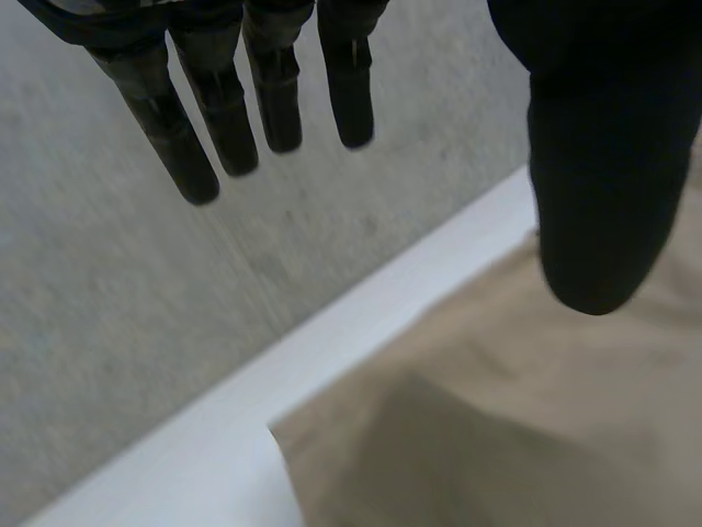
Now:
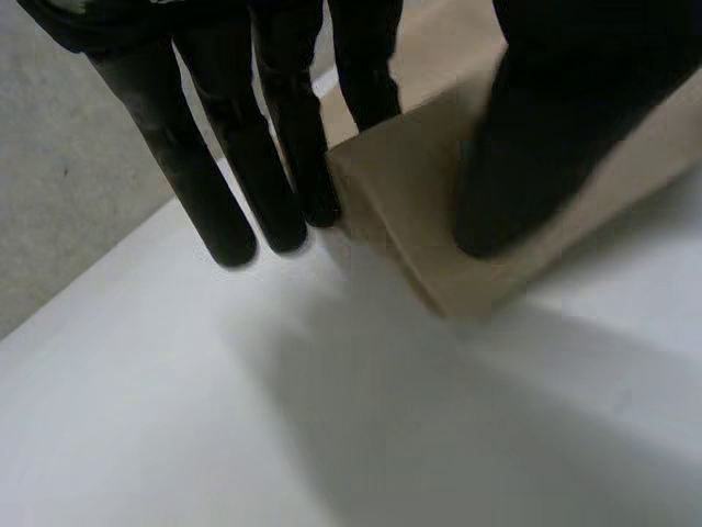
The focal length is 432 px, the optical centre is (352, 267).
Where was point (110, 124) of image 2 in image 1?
[158, 326]
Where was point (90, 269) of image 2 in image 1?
[107, 468]
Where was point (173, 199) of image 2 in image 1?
[203, 397]
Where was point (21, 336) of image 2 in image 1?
out of view
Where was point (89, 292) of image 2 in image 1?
[96, 507]
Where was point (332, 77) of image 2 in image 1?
[370, 287]
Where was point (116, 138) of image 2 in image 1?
[161, 339]
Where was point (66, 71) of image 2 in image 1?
[131, 282]
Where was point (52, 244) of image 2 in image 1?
[78, 439]
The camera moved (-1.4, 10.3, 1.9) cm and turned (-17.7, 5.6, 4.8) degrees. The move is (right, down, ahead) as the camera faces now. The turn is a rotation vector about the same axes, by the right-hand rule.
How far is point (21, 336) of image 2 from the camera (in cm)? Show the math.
Match in image 1: out of view, so can't triangulate
Depth ≈ 46.7 cm
